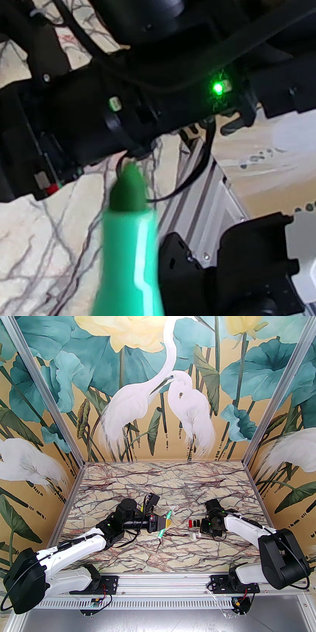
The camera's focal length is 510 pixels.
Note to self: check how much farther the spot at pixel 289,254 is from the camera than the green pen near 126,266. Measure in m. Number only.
0.315

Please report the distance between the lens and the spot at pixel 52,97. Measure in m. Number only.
0.279

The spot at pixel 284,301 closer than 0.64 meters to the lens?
yes

